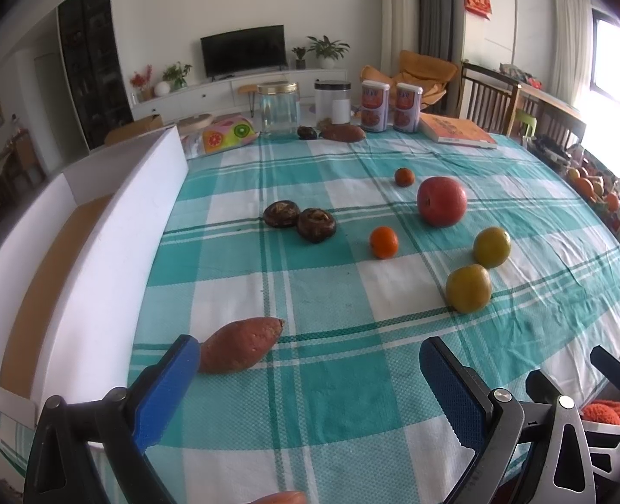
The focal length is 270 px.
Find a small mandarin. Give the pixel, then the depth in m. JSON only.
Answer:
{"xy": [384, 242], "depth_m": 0.276}

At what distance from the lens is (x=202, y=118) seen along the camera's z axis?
2296mm

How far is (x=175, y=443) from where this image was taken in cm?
15.4

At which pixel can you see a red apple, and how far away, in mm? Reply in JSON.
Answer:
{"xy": [442, 201], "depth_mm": 292}

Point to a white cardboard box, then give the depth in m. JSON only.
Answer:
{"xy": [97, 252], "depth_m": 0.178}

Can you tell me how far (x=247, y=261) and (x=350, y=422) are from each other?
0.198 m

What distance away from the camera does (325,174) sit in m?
0.427

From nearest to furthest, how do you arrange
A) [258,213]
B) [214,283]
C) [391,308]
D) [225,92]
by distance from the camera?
1. [391,308]
2. [214,283]
3. [258,213]
4. [225,92]

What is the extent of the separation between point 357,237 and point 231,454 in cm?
26.3

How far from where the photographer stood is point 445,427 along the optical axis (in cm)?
15.7

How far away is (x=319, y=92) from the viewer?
52.3cm

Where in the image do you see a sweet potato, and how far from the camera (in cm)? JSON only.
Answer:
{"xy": [241, 344], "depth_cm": 18.8}

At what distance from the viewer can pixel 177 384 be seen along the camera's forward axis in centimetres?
8.4

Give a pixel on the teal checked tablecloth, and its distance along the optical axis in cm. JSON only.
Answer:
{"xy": [312, 386], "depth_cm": 19.5}

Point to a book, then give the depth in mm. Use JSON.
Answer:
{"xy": [458, 131], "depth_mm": 555}

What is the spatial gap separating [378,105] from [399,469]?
631 millimetres

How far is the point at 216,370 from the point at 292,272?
0.131m

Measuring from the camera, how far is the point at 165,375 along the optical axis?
77 millimetres

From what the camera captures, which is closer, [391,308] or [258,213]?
[391,308]

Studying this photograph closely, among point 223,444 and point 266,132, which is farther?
point 266,132

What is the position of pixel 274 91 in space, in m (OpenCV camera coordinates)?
(-0.073, -0.339, 0.484)

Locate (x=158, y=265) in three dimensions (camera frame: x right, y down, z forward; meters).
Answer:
(-0.189, 0.015, 0.295)

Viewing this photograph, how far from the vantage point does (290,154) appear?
19.25 inches
